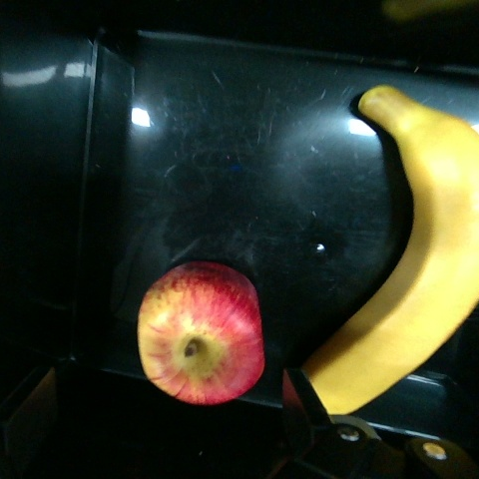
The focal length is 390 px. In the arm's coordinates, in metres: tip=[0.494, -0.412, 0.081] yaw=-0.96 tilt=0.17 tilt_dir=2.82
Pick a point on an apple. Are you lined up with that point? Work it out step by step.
Apple: at (201, 339)
Where the gripper would land: (178, 363)
Gap right in the picture ≈ 0.011 m
Gap up in the picture ≈ 0.012 m
Picture right, in the arm's axes = (cos(yaw), sin(yaw)) = (cos(-0.96), sin(-0.96)) = (0.574, -0.819)
Picture up, in the arm's axes = (-sin(yaw), cos(yaw)) = (0.819, 0.574)
Move = gap right * picture right + gap up * picture up = 0.011 * (0.574, -0.819) + 0.012 * (0.819, 0.574) = (0.016, -0.002) m
Target = tip + move = (0.494, -0.412) + (0.016, -0.002) = (0.510, -0.414) m
Length of the move = sqrt(0.016^2 + (-0.002)^2) = 0.016 m
Lined up (within 0.02 m)? 0.016 < 0.02, so yes
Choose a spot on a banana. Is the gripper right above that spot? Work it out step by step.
Banana: at (444, 271)
Where the gripper would land: (178, 363)
Gap right in the picture ≈ 0.129 m
Gap up in the picture ≈ 0.041 m
Picture right, in the arm's axes = (cos(yaw), sin(yaw)) = (cos(-0.96), sin(-0.96)) = (0.574, -0.819)
Picture up, in the arm's axes = (-sin(yaw), cos(yaw)) = (0.819, 0.574)
Move = gap right * picture right + gap up * picture up = 0.129 * (0.574, -0.819) + 0.041 * (0.819, 0.574) = (0.108, -0.082) m
Target = tip + move = (0.494, -0.412) + (0.108, -0.082) = (0.602, -0.494) m
Length of the move = sqrt(0.108^2 + (-0.082)^2) = 0.136 m
Lined up (within 0.02 m)? 0.136 >= 0.02, so no
